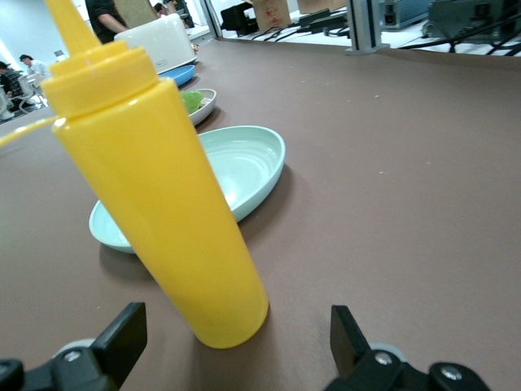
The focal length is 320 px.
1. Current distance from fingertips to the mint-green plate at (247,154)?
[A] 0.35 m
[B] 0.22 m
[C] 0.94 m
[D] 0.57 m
B
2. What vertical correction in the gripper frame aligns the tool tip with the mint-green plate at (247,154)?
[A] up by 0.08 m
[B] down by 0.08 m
A
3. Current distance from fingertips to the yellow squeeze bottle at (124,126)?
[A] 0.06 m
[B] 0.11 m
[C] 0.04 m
B
